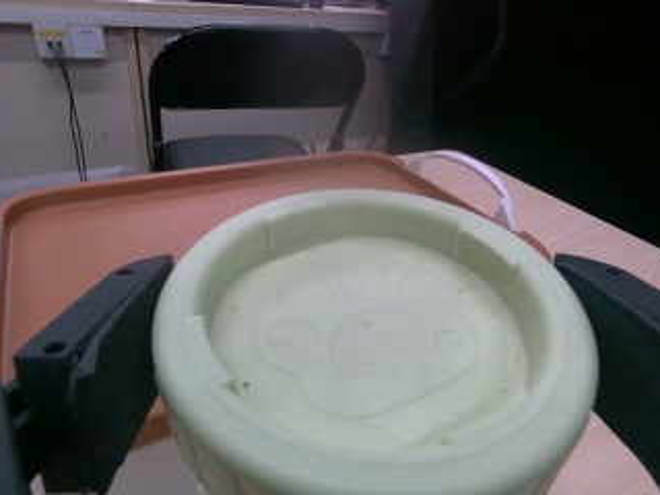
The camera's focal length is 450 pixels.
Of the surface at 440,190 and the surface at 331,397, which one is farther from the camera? the surface at 440,190
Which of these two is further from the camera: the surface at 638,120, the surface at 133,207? the surface at 638,120
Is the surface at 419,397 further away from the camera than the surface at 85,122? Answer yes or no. no
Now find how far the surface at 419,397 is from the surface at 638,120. roughly 130.7 cm
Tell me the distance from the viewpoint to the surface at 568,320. roughly 7.8 cm
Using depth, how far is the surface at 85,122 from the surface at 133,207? roughly 132.2 cm
